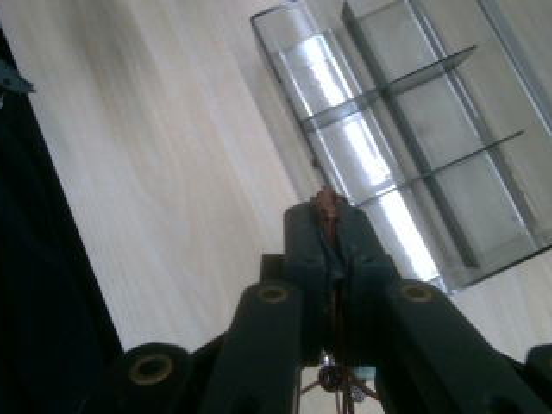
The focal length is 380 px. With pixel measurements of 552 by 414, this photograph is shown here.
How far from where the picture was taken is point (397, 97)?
0.246 m

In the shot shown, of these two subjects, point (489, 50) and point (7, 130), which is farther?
point (7, 130)

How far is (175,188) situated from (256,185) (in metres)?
0.054

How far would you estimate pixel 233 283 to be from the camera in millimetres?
239

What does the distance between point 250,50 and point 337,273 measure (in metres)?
0.214

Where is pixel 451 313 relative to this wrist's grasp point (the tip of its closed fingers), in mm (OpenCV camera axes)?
(19, 12, -47)

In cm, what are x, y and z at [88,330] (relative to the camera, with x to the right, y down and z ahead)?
(-14.5, 9.6, 29.5)

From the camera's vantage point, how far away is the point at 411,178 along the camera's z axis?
0.239 meters

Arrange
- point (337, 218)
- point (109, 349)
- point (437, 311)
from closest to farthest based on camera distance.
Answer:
point (437, 311) < point (337, 218) < point (109, 349)

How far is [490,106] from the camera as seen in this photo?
24.1 cm

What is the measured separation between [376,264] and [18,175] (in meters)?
0.338

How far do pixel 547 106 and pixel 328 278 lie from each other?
192 mm

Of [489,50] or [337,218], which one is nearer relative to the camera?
[337,218]

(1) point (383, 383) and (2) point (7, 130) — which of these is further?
(2) point (7, 130)

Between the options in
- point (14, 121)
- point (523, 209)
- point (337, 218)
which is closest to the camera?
point (337, 218)

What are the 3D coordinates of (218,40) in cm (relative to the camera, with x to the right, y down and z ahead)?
(-4.0, -11.5, 26.0)

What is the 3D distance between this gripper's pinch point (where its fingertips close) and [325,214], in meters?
0.007

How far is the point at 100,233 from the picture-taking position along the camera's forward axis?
0.248 metres

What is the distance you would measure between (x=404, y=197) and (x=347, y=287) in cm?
17.2

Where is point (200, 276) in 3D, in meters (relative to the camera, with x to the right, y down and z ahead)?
(-0.048, 0.045, 0.241)

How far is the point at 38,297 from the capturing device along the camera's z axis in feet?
0.977

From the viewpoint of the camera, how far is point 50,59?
0.266 m

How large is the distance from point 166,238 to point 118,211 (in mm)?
38

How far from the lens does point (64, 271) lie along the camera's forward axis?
0.989 ft

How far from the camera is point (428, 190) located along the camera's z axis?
0.780ft

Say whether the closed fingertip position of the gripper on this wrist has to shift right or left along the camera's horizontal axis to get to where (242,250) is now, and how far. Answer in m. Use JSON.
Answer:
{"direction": "left", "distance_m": 0.033}

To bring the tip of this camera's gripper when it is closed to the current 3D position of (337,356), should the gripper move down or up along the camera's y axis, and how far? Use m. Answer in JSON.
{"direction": "down", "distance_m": 0.028}
